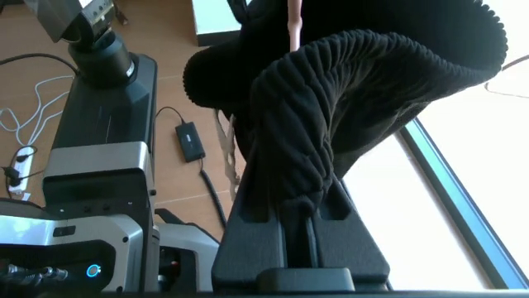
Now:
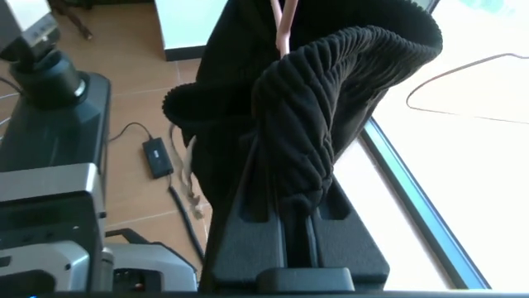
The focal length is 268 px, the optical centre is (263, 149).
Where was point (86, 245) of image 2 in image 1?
[139, 220]
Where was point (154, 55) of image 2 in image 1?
[186, 40]
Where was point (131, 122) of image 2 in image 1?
[165, 106]
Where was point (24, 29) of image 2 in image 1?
[83, 6]
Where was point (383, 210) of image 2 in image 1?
[417, 203]
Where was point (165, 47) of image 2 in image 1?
[198, 32]
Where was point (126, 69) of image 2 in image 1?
[160, 54]
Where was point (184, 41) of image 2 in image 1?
[216, 26]
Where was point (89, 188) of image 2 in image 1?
[142, 166]
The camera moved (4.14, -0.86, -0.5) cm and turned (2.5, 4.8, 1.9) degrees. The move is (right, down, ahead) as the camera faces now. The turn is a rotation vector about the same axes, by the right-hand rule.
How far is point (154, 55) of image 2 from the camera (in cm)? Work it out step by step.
In image 1: (186, 40)
Lens distortion: small
With the camera's turn undone = (186, 40) rotated by (-2.5, -4.8, -1.9) degrees = (159, 54)
Shift in x = 159 − 154 = 5 px, too small to triangulate
Depth ≈ 180.0 cm
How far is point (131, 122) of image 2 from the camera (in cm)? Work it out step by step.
In image 1: (165, 106)
Lens distortion: small
With the camera's turn undone = (165, 106) rotated by (-2.5, -4.8, -1.9) degrees = (138, 120)
Shift in x = 138 − 131 = 7 px, too small to triangulate
Depth ≈ 146.8 cm
